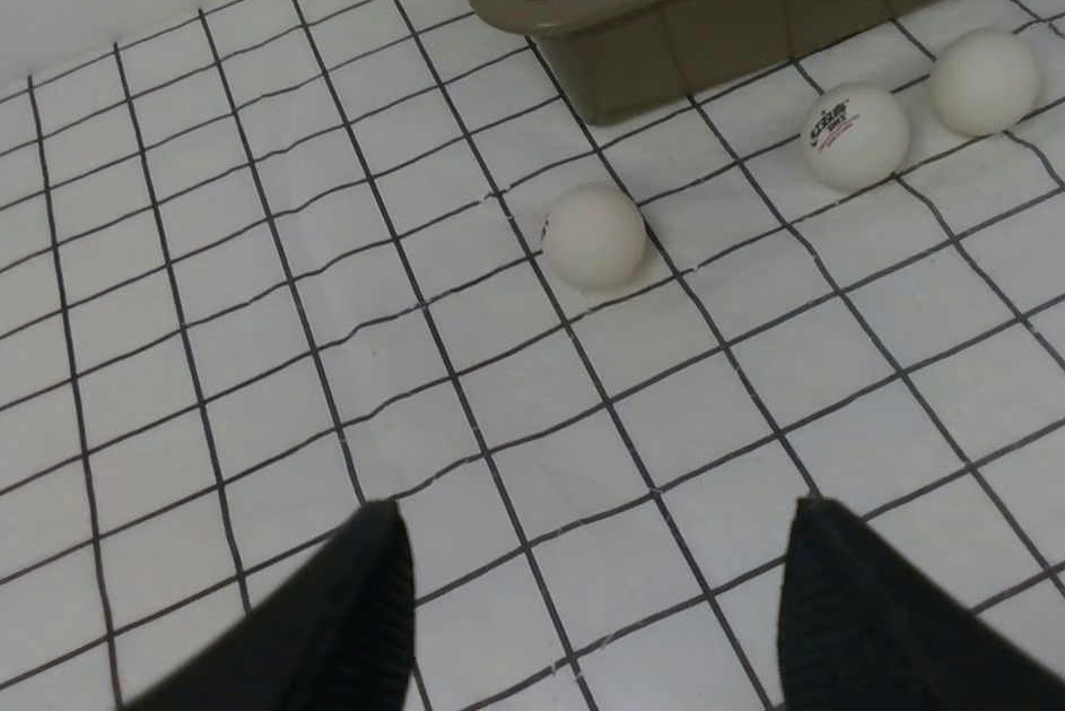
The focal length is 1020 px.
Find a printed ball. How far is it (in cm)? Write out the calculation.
Location: (855, 136)
Edge pixels: (808, 158), (904, 110)
Size in pixels = √((904 - 808)² + (158 - 110)²) = 107 px
Actual size ≈ 3.9 cm
Depth = focal length · actual size / size in pixels = 1020 · 3.9 / 107 = 37.2 cm
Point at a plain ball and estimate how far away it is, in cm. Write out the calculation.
Location: (592, 235)
Edge pixels: (557, 200), (632, 276)
Size in pixels = √((632 - 557)² + (276 - 200)²) = 107 px
Actual size ≈ 4.0 cm
Depth = focal length · actual size / size in pixels = 1020 · 4.0 / 107 = 38.1 cm
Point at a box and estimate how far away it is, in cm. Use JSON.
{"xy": [750, 23], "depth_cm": 41.4}
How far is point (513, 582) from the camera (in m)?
0.340
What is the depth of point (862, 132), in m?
0.378
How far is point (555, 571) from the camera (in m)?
0.339
